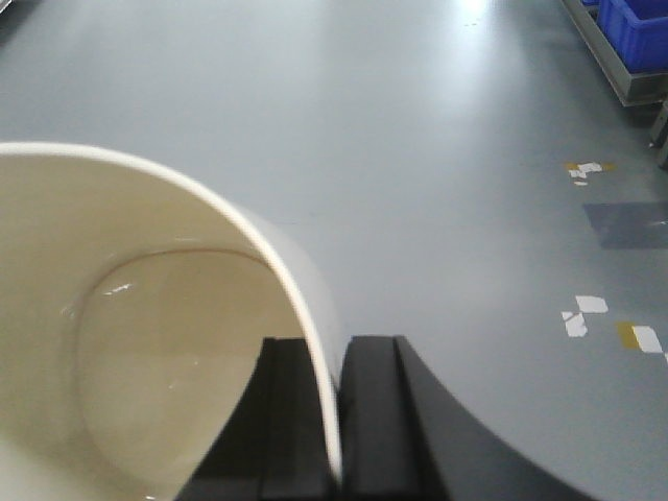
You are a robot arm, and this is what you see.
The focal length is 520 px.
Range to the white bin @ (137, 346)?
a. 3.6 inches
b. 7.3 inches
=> b.
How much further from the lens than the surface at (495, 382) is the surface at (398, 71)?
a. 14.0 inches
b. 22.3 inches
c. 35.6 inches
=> c.
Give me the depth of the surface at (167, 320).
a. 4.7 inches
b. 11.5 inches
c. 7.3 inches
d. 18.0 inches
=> c.
